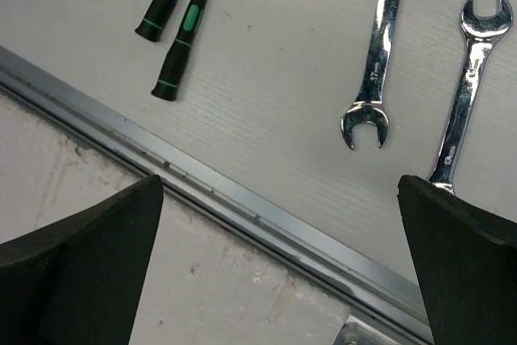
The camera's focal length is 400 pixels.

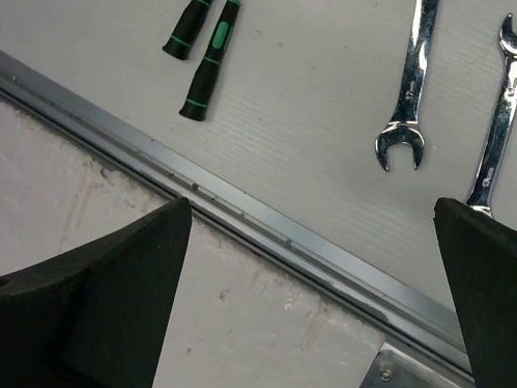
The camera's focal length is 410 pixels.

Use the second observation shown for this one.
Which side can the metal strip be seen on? right
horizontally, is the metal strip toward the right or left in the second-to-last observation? right
